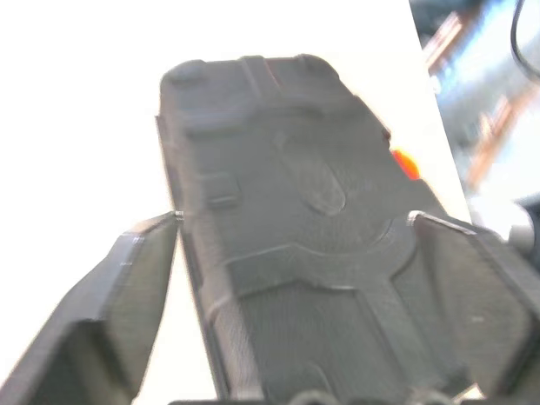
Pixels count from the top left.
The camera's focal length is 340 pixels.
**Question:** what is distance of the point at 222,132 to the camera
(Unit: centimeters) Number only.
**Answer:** 20

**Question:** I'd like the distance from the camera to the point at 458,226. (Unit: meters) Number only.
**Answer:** 0.08

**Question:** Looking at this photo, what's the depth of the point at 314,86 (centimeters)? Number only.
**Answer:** 24

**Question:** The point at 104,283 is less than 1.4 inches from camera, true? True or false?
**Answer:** false

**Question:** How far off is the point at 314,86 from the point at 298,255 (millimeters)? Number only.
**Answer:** 134

